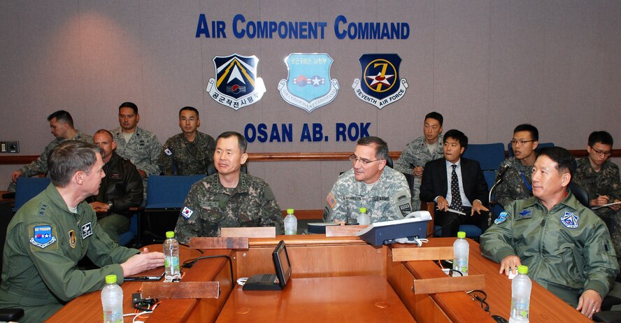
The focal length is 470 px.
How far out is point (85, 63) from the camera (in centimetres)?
580

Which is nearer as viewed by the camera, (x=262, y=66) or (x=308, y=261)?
(x=308, y=261)

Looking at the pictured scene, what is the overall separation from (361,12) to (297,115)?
1.52 m

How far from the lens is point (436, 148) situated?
5.23 meters

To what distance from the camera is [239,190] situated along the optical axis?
117 inches

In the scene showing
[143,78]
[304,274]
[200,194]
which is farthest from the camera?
[143,78]

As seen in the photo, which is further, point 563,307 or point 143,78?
point 143,78

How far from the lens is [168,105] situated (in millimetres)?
5891

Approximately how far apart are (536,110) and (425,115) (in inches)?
59.8

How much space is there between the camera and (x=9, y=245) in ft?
6.56

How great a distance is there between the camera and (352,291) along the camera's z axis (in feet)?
6.64

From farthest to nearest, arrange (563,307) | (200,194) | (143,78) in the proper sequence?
1. (143,78)
2. (200,194)
3. (563,307)

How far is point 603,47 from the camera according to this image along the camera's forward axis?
6262mm

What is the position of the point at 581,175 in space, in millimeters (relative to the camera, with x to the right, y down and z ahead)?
(2565, 129, 4441)

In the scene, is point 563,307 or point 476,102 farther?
point 476,102

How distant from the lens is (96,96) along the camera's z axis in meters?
5.85

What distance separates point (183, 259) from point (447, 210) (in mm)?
2472

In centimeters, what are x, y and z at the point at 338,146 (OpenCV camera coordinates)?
(36, -20, 611)

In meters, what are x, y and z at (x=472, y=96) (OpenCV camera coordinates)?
(2.14, -0.86, 6.20)

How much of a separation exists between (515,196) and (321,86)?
9.36 feet

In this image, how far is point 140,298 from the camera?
1743mm

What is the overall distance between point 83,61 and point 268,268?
4.71 meters

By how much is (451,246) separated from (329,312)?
2.37 ft
